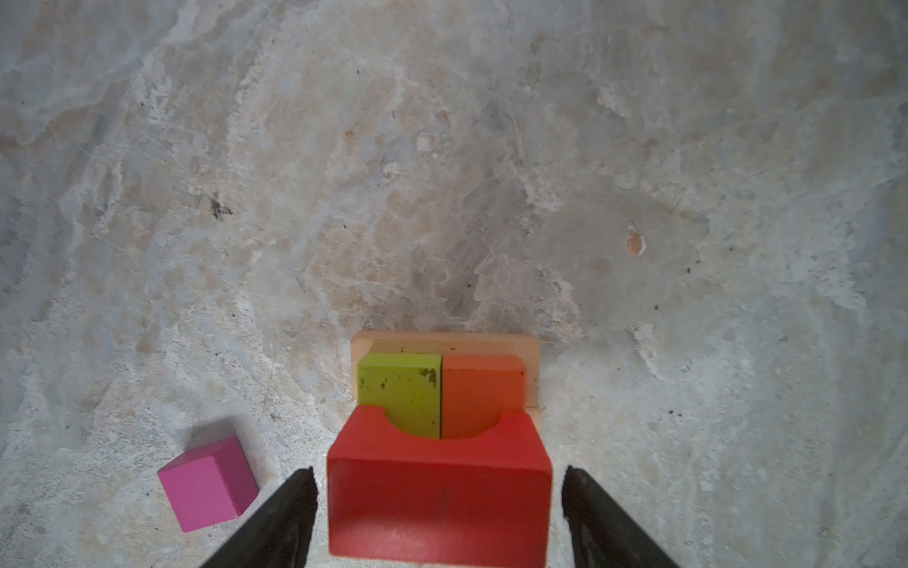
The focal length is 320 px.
How far should the green block at (400,393) move left/right, up/down and forward/back, in the camera's frame, to reach where the red arch at (438,491) is? Use mm.

Right 13 mm, then down 16 mm, then back 29 mm.

Destination is the magenta cube at (208,484). Moving the red arch there: closer to the camera or farther from the camera?

Farther.

Toward which side of the frame must the magenta cube at (208,484) be moved to get to the red arch? Say left or right.

Right.

Judging by the camera view, is the orange block at (484,393) within 70 mm of the gripper's fingertips, straight-line?

Yes.

Relative to where the magenta cube at (208,484) is in the frame, is the green block at (400,393) up or down?

Up.

